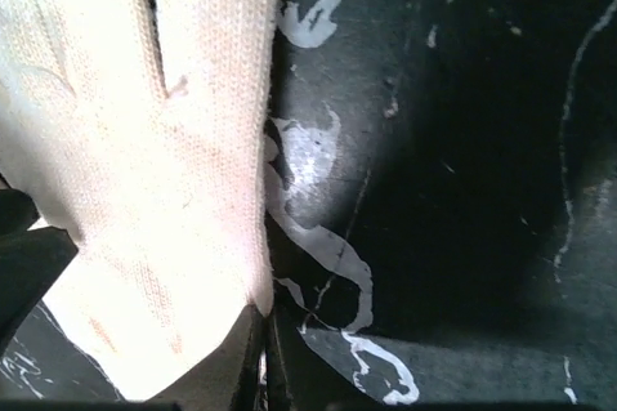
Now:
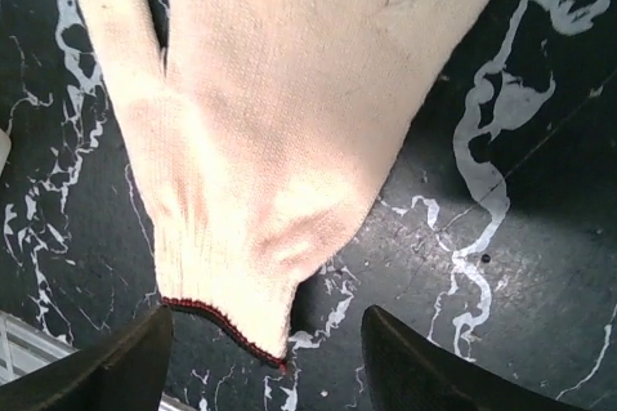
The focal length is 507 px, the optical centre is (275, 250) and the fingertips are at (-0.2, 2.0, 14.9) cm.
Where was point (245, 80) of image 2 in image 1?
[88, 214]
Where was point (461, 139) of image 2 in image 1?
[276, 207]
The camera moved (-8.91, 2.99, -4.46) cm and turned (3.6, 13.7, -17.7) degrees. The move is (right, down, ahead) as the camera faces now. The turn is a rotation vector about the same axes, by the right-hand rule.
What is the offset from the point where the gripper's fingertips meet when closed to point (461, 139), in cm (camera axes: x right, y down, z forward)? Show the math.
Match in image 1: (276, 207)
Lens distortion: small
With the camera's turn undone = (276, 207) rotated by (-3.6, -13.7, 17.7) degrees = (163, 221)
Disparity in x = 163 - 461 = -298 px
Pixels from centre = 163 - 275 = -112 px
Depth = (focal length * move right - pixels from centre * move ahead) / disparity = (507 * (-8.91) - (-112) * (-4.46)) / (-298) = (-4517.37 - 499.52) / (-298) = -5016.89 / (-298) = 16.8 cm
Right of the camera = (x - centre x) * depth / focal length = (461 - 275) * 16.8 / 507 = 6.2 cm
Down from the camera = (y - centre y) * depth / focal length = (139 - 250) * 16.8 / 507 = -3.7 cm
From the fingertips = (right, down, depth) - fingertips = (6.2, -3.7, 16.8) - (-0.2, 2.0, 14.9) = (6.4, -5.7, 1.9) cm
Between the fingers? no
